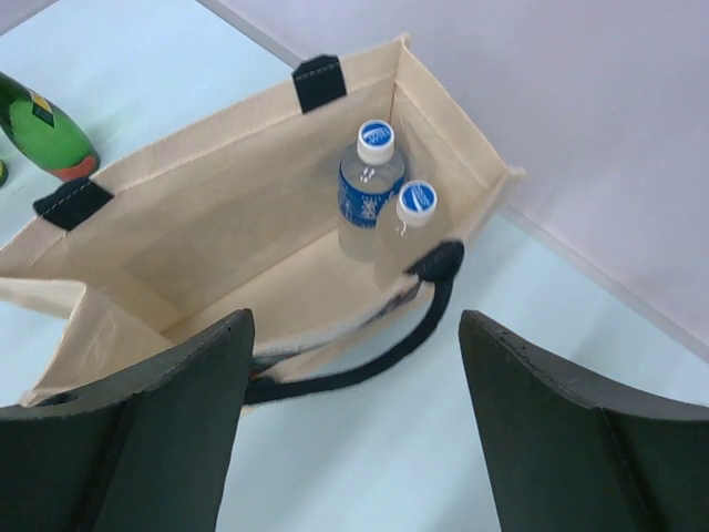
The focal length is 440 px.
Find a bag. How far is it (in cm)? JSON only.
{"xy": [213, 222], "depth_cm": 39.8}
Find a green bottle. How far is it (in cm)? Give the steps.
Location: (48, 137)
Edges: (19, 150), (60, 108)
Apparent size = sqrt((60 - 19)^2 + (150 - 108)^2) = 59 px
Physical size ≈ 6.6 cm
Distance from the camera = focal length * physical size / apparent size = 440 * 6.6 / 59 = 49.2 cm
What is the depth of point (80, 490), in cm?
6.1
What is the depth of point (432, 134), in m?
0.329
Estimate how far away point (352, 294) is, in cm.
51.3
